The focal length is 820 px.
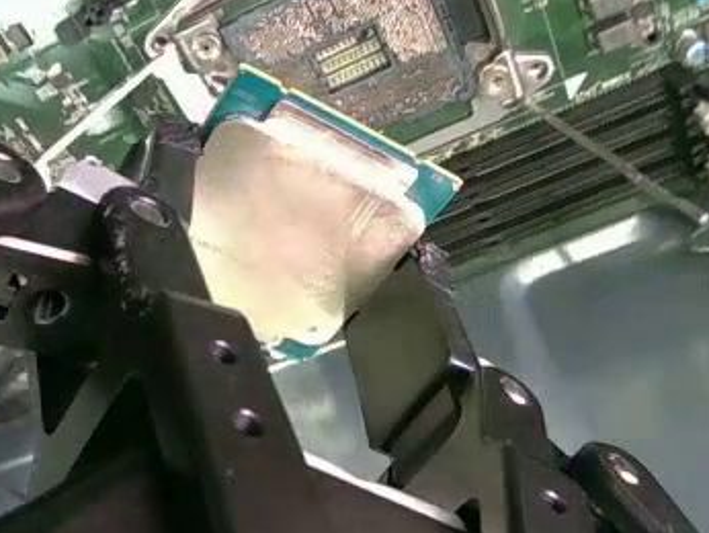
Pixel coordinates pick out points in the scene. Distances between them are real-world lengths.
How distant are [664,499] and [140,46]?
0.18 meters

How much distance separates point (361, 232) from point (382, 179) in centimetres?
1.1

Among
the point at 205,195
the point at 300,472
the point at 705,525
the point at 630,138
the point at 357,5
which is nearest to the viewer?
the point at 300,472

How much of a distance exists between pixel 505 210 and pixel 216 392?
20.4cm

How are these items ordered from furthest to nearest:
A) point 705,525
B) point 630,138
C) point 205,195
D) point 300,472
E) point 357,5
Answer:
point 630,138
point 357,5
point 705,525
point 205,195
point 300,472

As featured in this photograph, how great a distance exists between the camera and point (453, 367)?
12.8 cm

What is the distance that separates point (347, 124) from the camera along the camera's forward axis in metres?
0.14

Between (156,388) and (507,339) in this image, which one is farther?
(507,339)

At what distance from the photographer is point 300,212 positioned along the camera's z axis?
14.2 cm

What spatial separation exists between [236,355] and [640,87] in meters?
0.20

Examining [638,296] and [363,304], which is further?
[638,296]

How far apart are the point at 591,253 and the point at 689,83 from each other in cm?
6.4

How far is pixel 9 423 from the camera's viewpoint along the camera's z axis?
327 millimetres

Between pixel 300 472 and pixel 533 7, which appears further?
pixel 533 7

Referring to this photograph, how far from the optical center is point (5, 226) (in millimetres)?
93

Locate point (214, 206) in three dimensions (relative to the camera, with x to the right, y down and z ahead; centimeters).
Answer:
(-2.4, -1.0, 13.9)

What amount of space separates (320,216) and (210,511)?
82mm

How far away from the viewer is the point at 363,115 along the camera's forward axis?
24.4 centimetres

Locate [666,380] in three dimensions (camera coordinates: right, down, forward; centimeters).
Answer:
(8.4, 3.1, 23.4)

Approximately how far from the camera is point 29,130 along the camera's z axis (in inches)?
9.39

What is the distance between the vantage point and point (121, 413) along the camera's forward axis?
0.09 meters

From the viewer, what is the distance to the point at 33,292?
0.10 metres

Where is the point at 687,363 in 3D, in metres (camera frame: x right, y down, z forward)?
(0.090, 0.027, 0.236)
